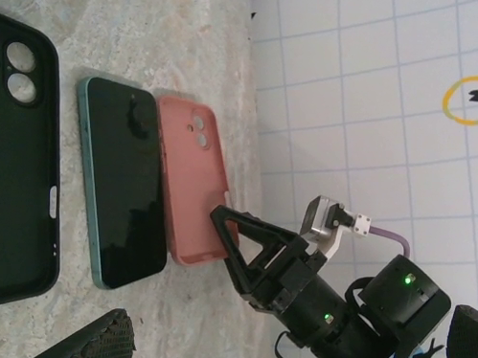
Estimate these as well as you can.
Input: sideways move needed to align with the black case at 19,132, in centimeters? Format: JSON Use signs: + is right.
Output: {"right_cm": -14.9}
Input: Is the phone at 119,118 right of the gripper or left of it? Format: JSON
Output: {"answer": "left"}
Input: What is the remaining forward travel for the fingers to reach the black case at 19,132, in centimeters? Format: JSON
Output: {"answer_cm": 12.9}
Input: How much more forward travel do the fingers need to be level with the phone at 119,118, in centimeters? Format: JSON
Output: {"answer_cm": 19.5}
